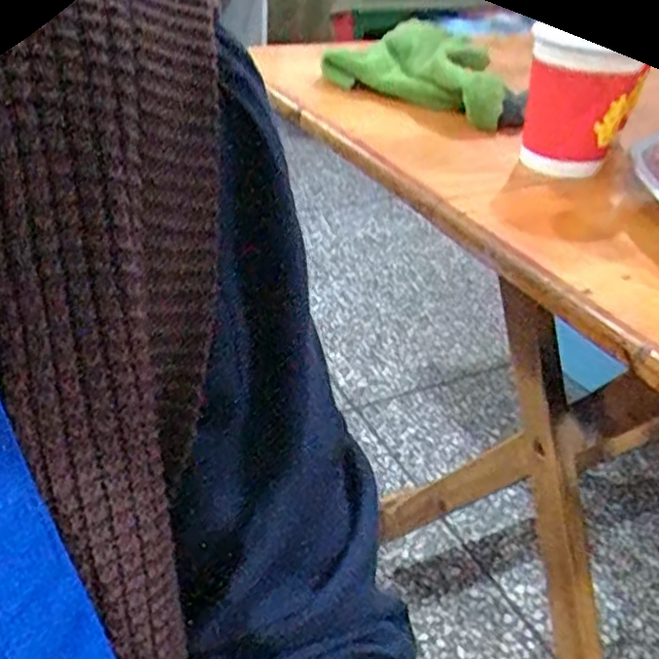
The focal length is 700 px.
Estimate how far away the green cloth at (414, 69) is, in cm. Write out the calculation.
Opposite edges: (323, 53), (503, 106)
True size ~ 15.8 cm
Size in pixels = sqrt((503 - 323)**2 + (106 - 53)**2) = 188 px
Depth = focal length * true size / size in pixels = 700 * 15.8 / 188 = 58.8 cm
